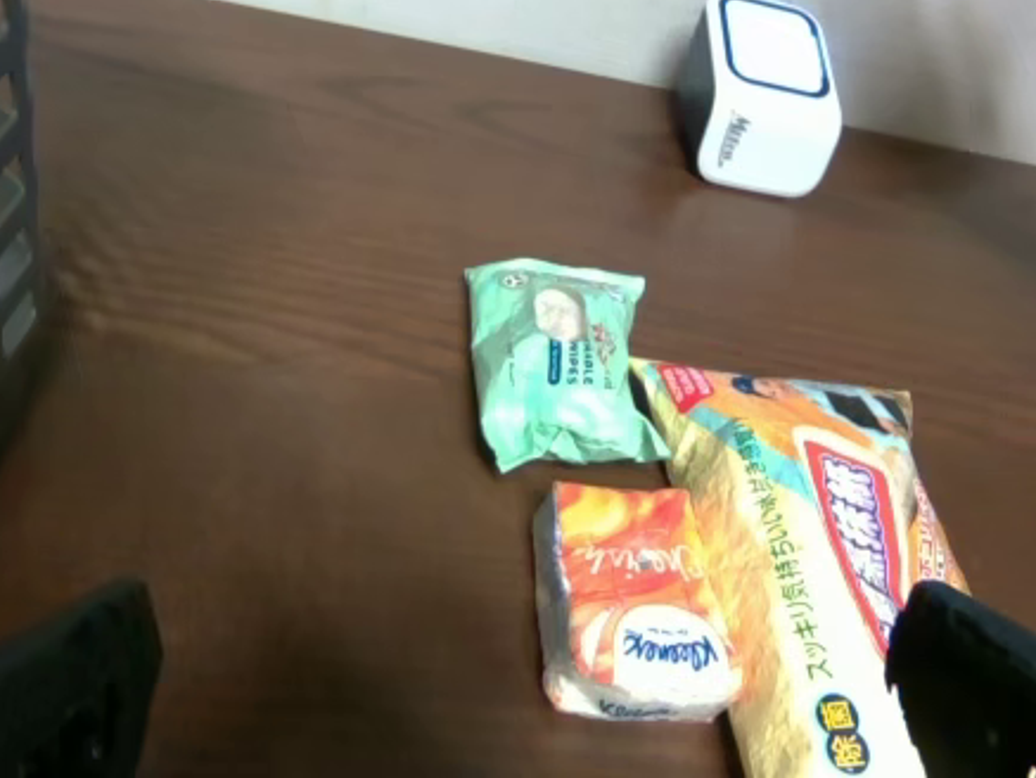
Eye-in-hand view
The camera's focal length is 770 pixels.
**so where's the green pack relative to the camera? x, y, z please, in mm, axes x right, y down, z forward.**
[14, -16, 317]

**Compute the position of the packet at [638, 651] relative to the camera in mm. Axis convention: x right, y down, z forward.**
[35, 88, 226]

